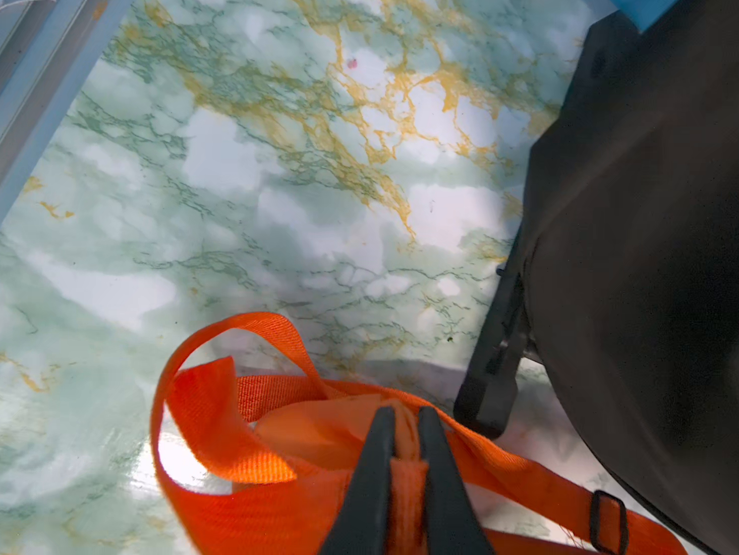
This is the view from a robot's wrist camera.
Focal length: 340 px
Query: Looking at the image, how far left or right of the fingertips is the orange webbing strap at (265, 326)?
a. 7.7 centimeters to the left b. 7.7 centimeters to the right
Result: a. 7.7 centimeters to the left
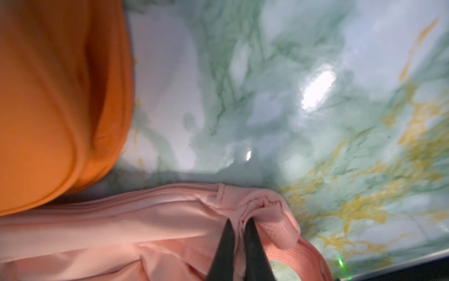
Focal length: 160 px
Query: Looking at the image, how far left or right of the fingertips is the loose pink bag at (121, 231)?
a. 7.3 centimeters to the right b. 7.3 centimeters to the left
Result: b. 7.3 centimeters to the left
